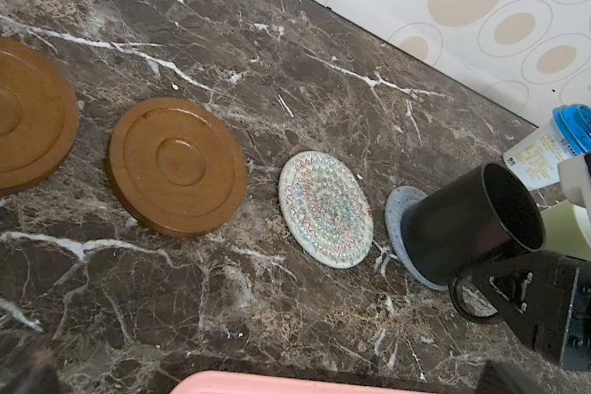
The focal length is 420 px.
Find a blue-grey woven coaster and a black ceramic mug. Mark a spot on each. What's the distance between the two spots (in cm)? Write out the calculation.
Blue-grey woven coaster: pixel (398, 216), depth ~ 43.4 cm
Black ceramic mug: pixel (469, 222), depth ~ 36.3 cm
Offset across the image ~ 3.9 cm
Depth offset = 43.4 - 36.3 = 7.1 cm
Straight-line distance = sqrt(offset across the image**2 + depth offset**2) = sqrt(3.9**2 + 7.1**2) = 8.1 cm
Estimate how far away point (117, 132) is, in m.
0.304
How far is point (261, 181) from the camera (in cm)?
36.9
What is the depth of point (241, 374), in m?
0.282
